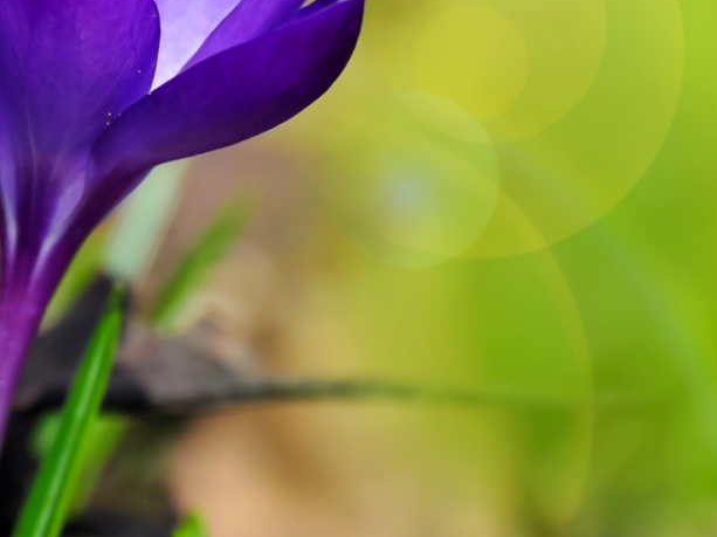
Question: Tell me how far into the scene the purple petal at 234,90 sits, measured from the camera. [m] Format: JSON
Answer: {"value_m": 0.173}

